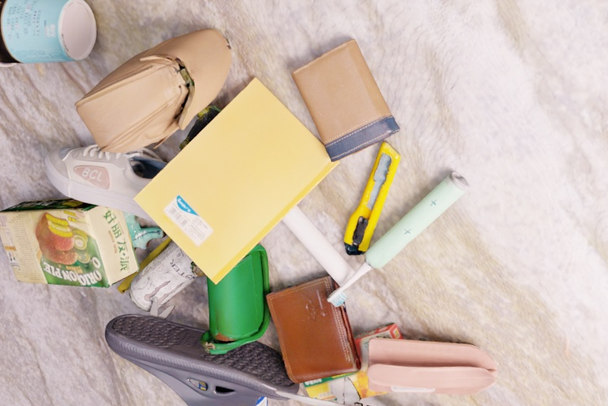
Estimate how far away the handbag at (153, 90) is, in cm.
86.7
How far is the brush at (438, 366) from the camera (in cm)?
87.2
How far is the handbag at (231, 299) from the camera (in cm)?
96.7
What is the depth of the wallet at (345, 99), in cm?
85.4
